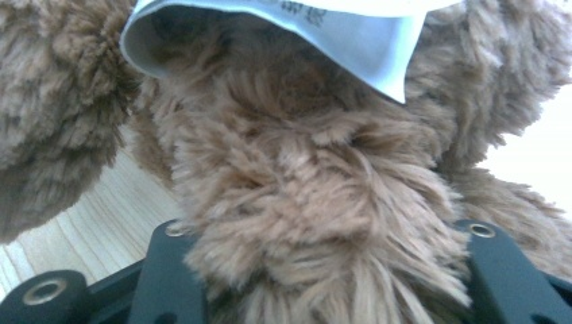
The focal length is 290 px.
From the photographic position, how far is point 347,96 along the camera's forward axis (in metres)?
0.077

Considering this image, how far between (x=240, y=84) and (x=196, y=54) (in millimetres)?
17

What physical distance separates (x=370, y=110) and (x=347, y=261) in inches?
1.50

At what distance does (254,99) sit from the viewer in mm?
77

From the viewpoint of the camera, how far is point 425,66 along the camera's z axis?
0.254 feet

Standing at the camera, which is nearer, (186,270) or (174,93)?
(186,270)

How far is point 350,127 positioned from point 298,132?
1.3 cm

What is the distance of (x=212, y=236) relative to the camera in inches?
2.58

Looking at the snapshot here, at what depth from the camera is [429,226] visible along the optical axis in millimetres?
65

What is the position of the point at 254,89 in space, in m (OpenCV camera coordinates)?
(-0.008, -0.019, 0.078)

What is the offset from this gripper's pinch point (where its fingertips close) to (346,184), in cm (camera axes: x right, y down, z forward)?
(0.5, -0.3, -4.3)

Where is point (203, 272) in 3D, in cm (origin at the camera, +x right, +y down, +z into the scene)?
(-1.7, 2.3, 6.2)

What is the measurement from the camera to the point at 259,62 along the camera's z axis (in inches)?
3.12

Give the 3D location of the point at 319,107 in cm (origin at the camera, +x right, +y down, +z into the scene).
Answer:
(0.9, -1.5, 7.8)

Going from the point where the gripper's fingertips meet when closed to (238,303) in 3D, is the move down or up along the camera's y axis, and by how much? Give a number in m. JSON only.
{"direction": "down", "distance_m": 0.021}

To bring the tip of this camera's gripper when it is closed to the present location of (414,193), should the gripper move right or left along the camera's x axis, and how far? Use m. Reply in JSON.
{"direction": "right", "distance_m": 0.022}

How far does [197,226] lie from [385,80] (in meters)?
0.057

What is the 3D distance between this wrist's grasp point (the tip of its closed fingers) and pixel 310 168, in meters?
0.042

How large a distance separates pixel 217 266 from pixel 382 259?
35 millimetres

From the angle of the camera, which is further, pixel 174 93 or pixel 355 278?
pixel 174 93

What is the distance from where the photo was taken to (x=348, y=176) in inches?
2.78

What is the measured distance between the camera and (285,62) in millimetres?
79

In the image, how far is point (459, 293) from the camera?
0.060 metres

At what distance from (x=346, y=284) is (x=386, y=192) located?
0.023 m
